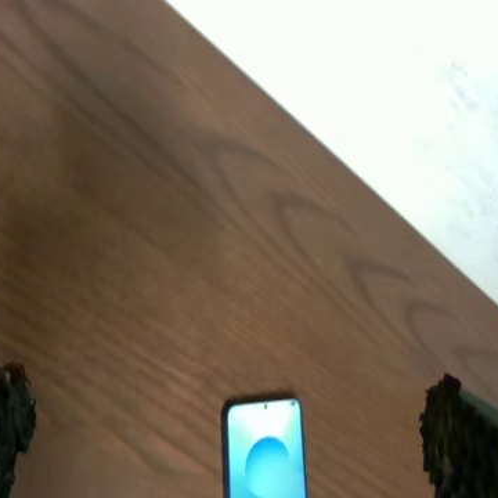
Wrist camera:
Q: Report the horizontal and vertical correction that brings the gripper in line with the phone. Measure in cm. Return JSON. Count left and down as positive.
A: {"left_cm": -2.8, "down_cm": 20.8}
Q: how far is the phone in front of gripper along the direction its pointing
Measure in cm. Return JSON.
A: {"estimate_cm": 19.1}
